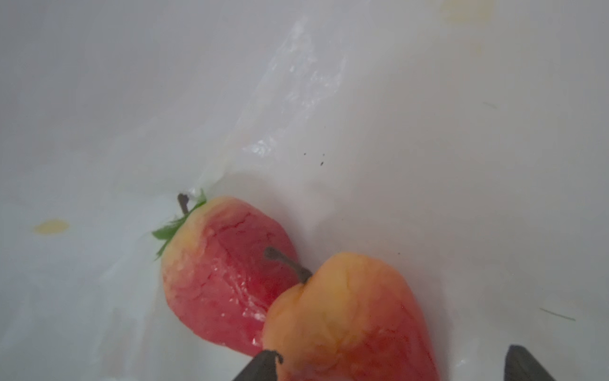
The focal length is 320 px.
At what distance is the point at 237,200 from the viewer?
156 millimetres

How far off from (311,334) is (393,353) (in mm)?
26

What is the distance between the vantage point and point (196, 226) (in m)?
0.147

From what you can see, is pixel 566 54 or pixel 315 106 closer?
pixel 566 54

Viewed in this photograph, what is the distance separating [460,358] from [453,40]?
0.118 metres

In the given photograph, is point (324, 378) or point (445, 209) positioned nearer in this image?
point (324, 378)

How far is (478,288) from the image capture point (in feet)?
0.356

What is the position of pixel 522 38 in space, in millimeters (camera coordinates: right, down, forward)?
(83, -55, 106)

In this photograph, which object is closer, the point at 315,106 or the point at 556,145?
the point at 556,145

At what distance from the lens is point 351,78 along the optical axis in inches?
5.73

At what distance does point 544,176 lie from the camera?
98 millimetres

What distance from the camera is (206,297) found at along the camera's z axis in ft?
0.463

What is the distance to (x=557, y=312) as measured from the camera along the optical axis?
9.3 centimetres

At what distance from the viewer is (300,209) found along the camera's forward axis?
158 mm

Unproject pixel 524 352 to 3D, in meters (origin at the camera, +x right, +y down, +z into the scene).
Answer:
(0.058, 0.041, 0.074)

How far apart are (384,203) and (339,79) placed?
0.060 metres

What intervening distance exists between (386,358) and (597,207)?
84 mm

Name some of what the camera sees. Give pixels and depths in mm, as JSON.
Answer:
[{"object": "strawberry", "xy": [224, 275], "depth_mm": 138}, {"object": "peach", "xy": [356, 348], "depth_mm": 95}]
